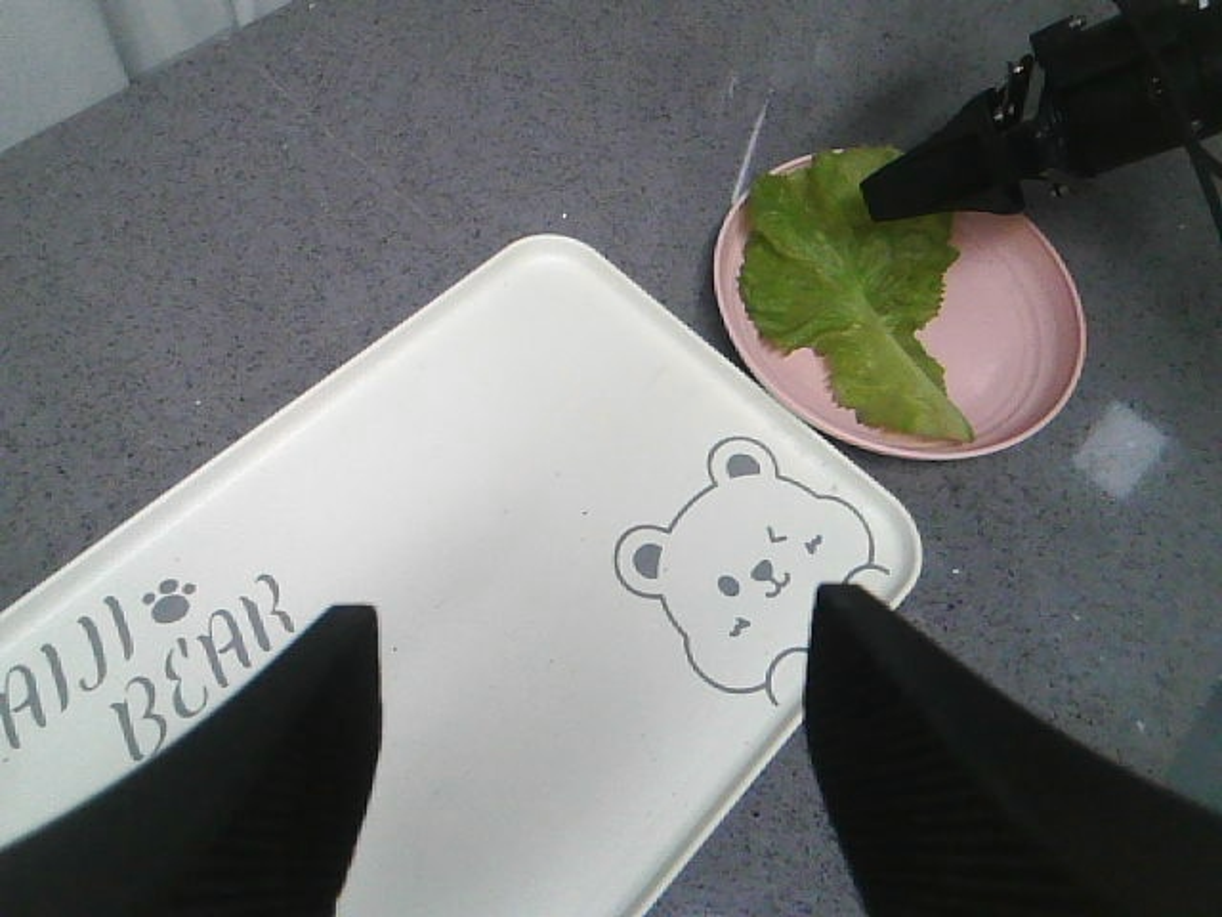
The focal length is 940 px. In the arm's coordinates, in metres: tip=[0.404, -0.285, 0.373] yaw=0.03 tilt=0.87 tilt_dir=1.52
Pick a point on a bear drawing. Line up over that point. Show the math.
Bear drawing: pixel (736, 568)
Spot straight below the gripper: (502, 833)
Error right in the image ≈ 0.104 m
Error up in the image ≈ 0.113 m
Image right, in the arm's axes = (cos(yaw), sin(yaw)) = (cos(0.03), sin(0.03)) = (1.000, 0.030)
Image up, in the arm's axes = (-sin(yaw), cos(yaw)) = (-0.030, 1.000)
Move = error right · image right + error up · image up = 0.104 · (1.000, 0.030) + 0.113 · (-0.030, 1.000) = (0.101, 0.116) m
Target = tip + move = (0.404, -0.285) + (0.101, 0.116) = (0.505, -0.169) m
Length of the move = √(0.101² + 0.116²) = 0.154 m
Lined up before the move (within 0.02 m)? 0.154 ≥ 0.02, so no
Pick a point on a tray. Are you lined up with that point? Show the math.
Tray: pixel (587, 530)
Spot straight below the gripper: (502, 833)
Error right in the image ≈ 0.034 m
Error up in the image ≈ 0.130 m
Image right, in the arm's axes = (cos(yaw), sin(yaw)) = (cos(0.03), sin(0.03)) = (1.000, 0.030)
Image up, in the arm's axes = (-sin(yaw), cos(yaw)) = (-0.030, 1.000)
Move = error right · image right + error up · image up = 0.034 · (1.000, 0.030) + 0.130 · (-0.030, 1.000) = (0.030, 0.131) m
Target = tip + move = (0.404, -0.285) + (0.030, 0.131) = (0.434, -0.154) m
Length of the move = √(0.030² + 0.131²) = 0.134 m
Lined up (within 0.02 m)? 0.134 ≥ 0.02, so no
